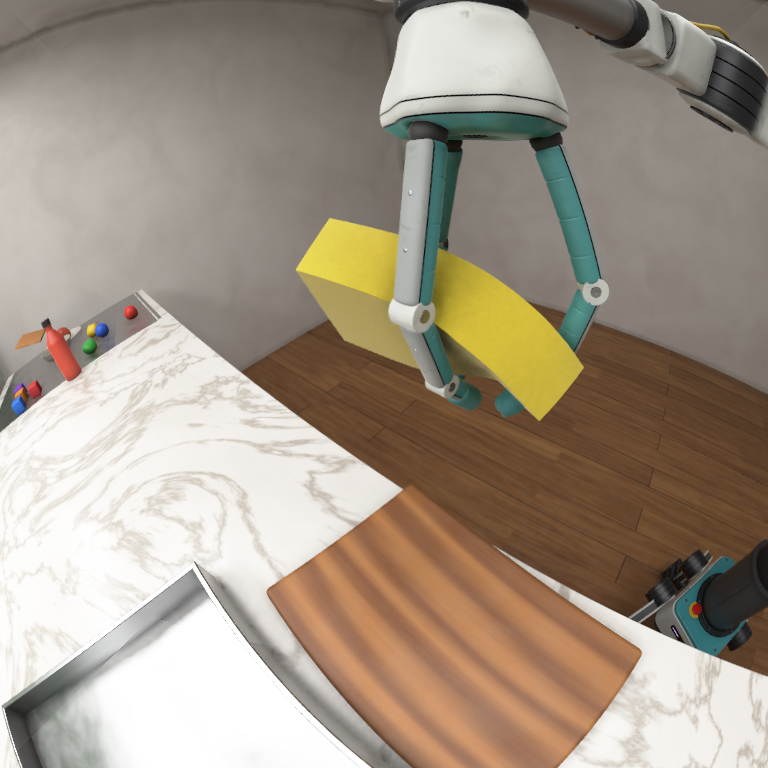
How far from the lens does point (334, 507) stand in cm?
40.6

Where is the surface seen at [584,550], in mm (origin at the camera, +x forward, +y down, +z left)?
(1073, 649, -781)

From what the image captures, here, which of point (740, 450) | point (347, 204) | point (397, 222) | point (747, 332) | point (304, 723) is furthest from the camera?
point (397, 222)

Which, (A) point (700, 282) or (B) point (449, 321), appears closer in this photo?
(B) point (449, 321)

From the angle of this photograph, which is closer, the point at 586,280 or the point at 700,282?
the point at 586,280

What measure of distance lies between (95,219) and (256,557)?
6.560 feet

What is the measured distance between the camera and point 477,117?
0.299ft

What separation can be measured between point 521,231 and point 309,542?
270.2 cm

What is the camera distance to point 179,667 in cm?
23.3

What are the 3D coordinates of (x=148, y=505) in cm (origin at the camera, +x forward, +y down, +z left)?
(42.2, 18.8, 36.4)

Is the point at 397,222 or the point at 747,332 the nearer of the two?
the point at 747,332

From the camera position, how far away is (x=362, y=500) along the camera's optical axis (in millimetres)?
410

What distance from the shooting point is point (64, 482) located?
0.463 m

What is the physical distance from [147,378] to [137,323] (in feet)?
1.755

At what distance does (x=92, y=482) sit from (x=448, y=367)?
67.8cm

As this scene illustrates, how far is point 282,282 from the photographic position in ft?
7.743

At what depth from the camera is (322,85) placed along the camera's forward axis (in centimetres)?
183.9

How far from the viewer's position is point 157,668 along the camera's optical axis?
8.95 inches

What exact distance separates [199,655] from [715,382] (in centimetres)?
286.4

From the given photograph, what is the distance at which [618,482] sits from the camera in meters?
1.270

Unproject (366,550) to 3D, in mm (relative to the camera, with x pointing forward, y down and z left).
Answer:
(340, 179, 19)

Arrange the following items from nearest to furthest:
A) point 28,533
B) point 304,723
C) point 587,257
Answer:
1. point 587,257
2. point 304,723
3. point 28,533

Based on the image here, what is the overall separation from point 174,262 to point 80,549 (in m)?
1.862
